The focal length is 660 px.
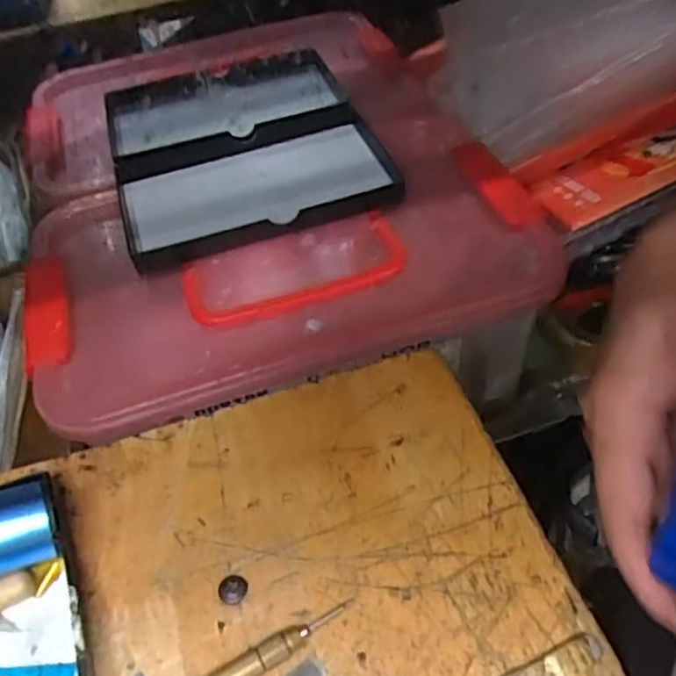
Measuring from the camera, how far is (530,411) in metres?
0.503

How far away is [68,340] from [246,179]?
15.7 cm

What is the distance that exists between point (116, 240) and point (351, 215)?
0.506 ft

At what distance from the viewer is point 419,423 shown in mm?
284

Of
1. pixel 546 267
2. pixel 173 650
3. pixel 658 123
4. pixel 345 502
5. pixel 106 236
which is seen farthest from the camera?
pixel 658 123

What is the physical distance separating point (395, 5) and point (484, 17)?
0.265ft

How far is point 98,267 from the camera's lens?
0.417 meters

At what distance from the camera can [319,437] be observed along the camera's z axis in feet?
0.930

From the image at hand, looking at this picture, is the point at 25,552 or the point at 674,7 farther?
the point at 674,7

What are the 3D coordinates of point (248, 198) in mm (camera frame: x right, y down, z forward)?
(-58, -90, 426)

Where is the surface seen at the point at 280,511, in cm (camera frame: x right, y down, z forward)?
(-2.3, 7.0, 26.4)

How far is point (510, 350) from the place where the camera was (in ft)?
1.372

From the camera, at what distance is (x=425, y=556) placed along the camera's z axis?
247mm

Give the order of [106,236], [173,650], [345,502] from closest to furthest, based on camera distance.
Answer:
[173,650], [345,502], [106,236]

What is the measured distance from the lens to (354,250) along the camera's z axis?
0.398 meters

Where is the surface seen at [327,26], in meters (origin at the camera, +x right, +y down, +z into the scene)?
(-0.009, -0.269, 0.568)

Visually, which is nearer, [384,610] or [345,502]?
[384,610]

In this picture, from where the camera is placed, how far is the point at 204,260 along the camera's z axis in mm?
403

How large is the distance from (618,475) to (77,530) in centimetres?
21.1

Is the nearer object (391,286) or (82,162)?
(391,286)

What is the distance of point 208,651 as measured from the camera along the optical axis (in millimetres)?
231

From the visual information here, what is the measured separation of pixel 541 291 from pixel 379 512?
17.8cm

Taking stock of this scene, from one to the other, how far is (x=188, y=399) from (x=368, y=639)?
161 mm
